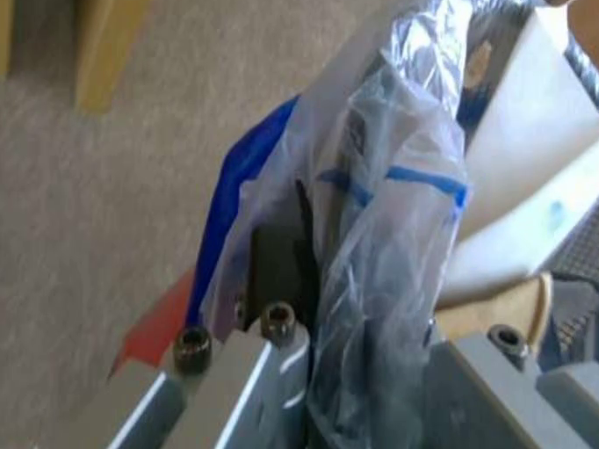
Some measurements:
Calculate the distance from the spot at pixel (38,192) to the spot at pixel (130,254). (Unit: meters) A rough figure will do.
0.09 meters
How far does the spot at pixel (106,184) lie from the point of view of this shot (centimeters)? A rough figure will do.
42 centimeters
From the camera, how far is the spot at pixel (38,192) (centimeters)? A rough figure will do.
38 centimeters
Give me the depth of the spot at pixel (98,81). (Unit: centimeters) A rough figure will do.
39 centimeters
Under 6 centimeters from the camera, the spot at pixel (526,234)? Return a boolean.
false
